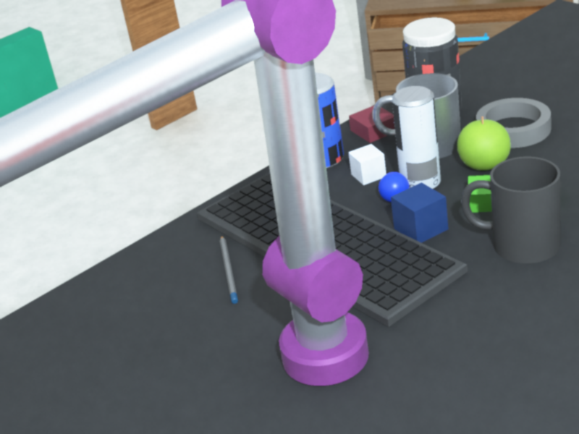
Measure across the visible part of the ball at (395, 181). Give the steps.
Actual size ≈ 3.8 cm
Opposite edges: (380, 194), (404, 175)
Apparent size = √((404 − 380)² + (194 − 175)²) = 31 px
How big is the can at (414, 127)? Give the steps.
Actual size ≈ 12.5 cm
Opposite edges: (411, 86), (420, 182)
Apparent size = √((420 − 411)² + (182 − 86)²) = 96 px
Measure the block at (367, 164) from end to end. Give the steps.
Actual size ≈ 4.8 cm
Opposite edges: (361, 147), (373, 181)
Apparent size = √((373 − 361)² + (181 − 147)²) = 36 px
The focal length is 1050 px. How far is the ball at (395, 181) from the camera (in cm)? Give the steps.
Distance from the camera = focal length × actual size / apparent size = 1050 × 3.8 / 31 = 128.7 cm
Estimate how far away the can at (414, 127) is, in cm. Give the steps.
Distance from the camera = focal length × actual size / apparent size = 1050 × 12.5 / 96 = 136.7 cm
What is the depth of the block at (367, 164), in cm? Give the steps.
Distance from the camera = focal length × actual size / apparent size = 1050 × 4.8 / 36 = 140.0 cm
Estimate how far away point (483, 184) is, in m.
1.218
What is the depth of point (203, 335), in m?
1.192
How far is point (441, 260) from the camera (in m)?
1.218
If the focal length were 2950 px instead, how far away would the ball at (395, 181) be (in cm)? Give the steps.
Distance from the camera = focal length × actual size / apparent size = 2950 × 3.8 / 31 = 361.6 cm
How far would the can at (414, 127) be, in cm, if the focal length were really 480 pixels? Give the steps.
Distance from the camera = focal length × actual size / apparent size = 480 × 12.5 / 96 = 62.5 cm
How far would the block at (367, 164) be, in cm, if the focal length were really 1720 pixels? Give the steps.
Distance from the camera = focal length × actual size / apparent size = 1720 × 4.8 / 36 = 229.3 cm
